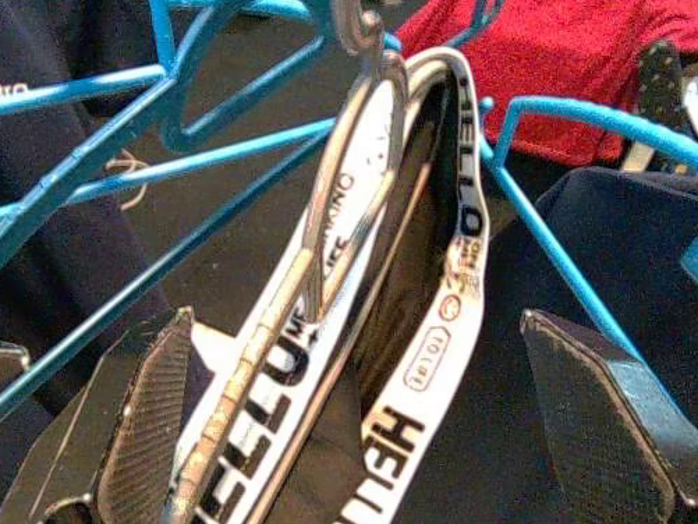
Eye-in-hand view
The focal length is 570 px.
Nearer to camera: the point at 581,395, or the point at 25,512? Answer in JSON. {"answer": "point at 25,512"}
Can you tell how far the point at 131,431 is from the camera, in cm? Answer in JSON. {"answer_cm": 7.5}
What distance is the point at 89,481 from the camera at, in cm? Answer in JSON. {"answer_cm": 6.6}
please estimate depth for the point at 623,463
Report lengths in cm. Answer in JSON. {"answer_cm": 8.0}
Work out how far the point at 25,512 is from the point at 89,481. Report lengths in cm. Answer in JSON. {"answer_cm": 0.8}
